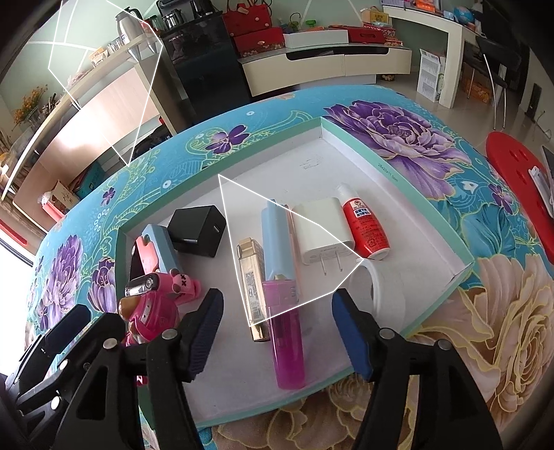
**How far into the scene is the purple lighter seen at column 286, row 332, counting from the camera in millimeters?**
Approximately 121 mm.

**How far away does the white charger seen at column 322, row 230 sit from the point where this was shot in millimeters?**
Approximately 154 mm.

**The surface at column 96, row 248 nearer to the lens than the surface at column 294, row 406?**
No.

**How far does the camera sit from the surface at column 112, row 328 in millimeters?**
Approximately 86 mm.

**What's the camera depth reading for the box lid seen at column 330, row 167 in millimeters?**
Approximately 221 mm.

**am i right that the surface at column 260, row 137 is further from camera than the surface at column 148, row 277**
Yes.

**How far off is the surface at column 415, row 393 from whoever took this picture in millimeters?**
Approximately 99 mm.

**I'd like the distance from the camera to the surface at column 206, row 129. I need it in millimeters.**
Approximately 315 mm.

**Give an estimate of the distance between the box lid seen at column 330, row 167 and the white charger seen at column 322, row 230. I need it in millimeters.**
Approximately 102 mm.

